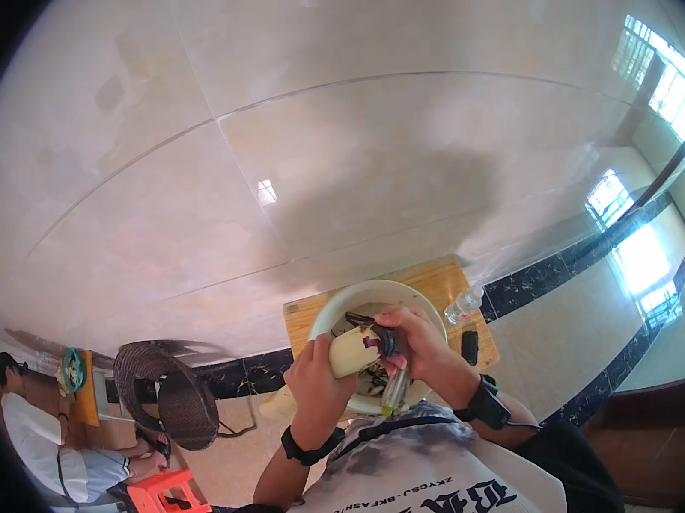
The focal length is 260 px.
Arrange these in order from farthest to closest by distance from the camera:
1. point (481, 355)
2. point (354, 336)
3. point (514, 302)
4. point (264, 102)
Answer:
point (514, 302) → point (481, 355) → point (354, 336) → point (264, 102)

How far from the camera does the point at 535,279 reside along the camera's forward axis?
5.176 feet

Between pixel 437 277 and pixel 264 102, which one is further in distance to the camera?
pixel 437 277

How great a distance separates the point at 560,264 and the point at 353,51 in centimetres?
227.0

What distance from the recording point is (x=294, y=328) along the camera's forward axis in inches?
30.99

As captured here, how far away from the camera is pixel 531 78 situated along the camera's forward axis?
0.267m

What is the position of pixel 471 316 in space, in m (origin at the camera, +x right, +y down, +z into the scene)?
(0.413, 0.198, 0.765)

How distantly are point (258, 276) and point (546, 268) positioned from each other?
6.730ft

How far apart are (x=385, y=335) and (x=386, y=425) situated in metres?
0.274

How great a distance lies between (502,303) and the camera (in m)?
1.535

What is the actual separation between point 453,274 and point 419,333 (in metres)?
0.583

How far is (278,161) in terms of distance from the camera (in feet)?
1.145

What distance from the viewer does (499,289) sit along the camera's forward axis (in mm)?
1588

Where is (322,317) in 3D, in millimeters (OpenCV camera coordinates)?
(-54, 161, 685)

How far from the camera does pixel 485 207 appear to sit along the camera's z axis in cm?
65.0

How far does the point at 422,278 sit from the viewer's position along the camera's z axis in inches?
32.72

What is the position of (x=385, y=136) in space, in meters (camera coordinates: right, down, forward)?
(0.061, -0.177, 0.356)

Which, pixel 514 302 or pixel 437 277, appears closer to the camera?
pixel 437 277

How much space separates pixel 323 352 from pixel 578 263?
2423 mm

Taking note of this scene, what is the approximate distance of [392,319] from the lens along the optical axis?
317mm

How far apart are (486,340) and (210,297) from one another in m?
0.843

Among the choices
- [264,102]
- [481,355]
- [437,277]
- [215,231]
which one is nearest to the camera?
[264,102]
